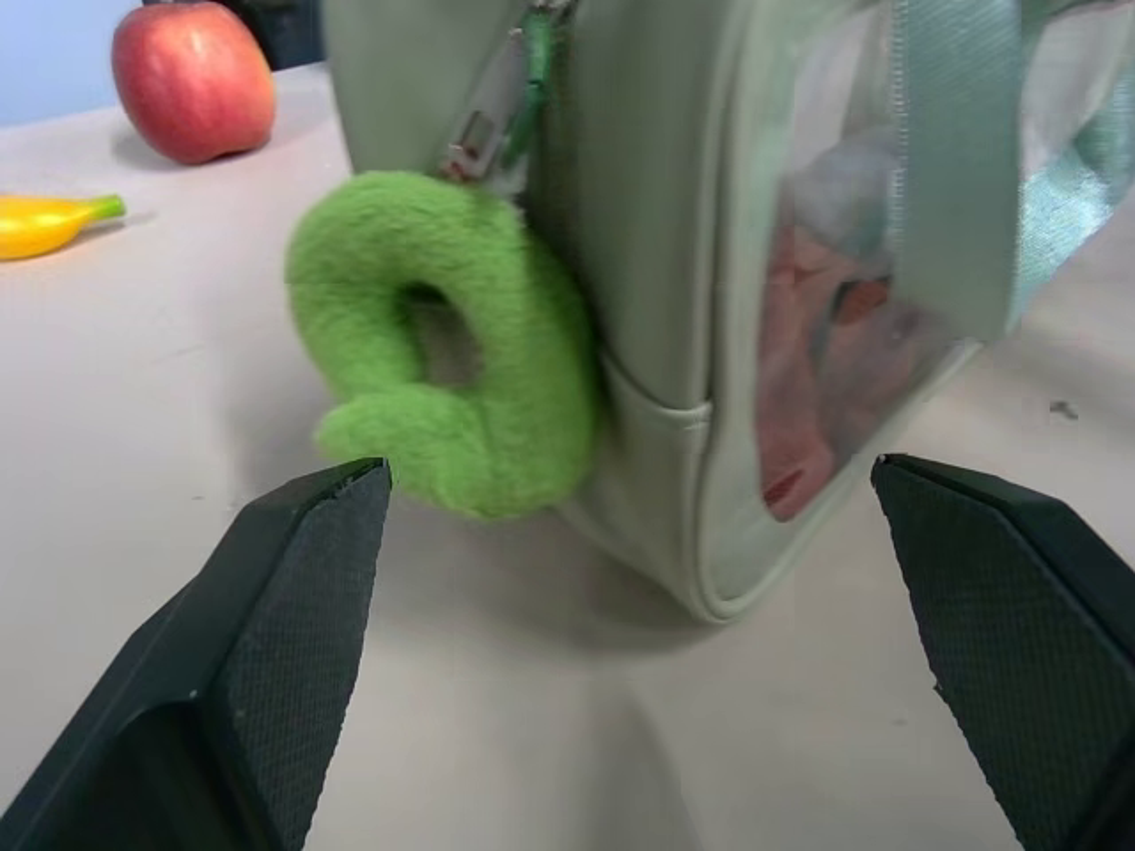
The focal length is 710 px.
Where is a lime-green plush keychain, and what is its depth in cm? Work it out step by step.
Location: (490, 447)
Endpoints: (412, 173), (479, 516)
Size in pixels = sqrt((479 - 412)**2 + (516 - 173)**2) = 349 px
Real size ~ 5.9 cm
Depth = focal length * real size / size in pixels = 710 * 5.9 / 349 = 12.0 cm
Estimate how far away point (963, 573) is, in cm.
8.0
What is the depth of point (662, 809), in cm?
13.6
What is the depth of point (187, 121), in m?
0.392
